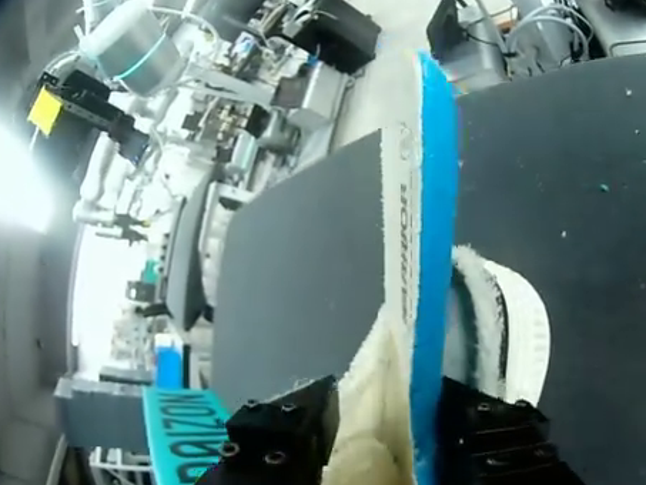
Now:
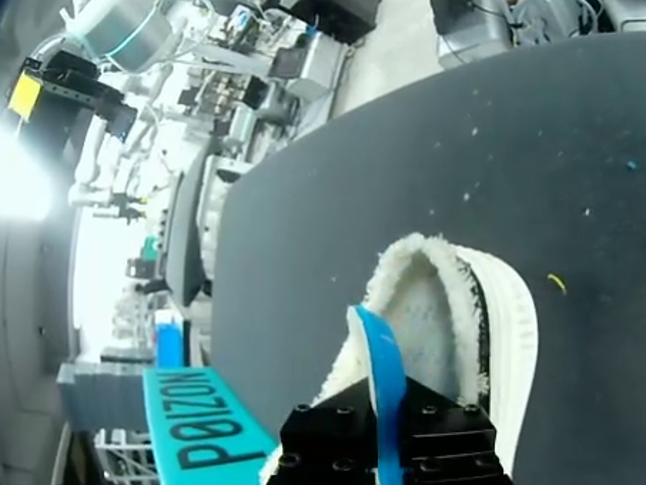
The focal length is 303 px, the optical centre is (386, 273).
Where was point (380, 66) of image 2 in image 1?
[378, 97]
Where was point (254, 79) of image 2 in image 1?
[257, 107]
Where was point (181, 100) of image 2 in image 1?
[185, 125]
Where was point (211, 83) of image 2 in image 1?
[215, 109]
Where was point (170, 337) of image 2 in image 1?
[169, 360]
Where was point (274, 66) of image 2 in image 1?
[276, 95]
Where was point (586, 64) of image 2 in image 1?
[566, 95]
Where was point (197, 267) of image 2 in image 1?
[198, 293]
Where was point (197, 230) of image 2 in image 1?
[199, 256]
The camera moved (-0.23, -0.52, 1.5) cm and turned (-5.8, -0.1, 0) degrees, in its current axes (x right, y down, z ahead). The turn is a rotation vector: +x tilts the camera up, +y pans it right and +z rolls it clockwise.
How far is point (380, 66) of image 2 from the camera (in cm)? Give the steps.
Match in image 1: (378, 97)
Lens distortion: too large to triangulate
Estimated depth: about 141.2 cm
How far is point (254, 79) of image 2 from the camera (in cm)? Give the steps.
Match in image 1: (257, 107)
Lens distortion: too large to triangulate
Estimated depth: about 176.3 cm
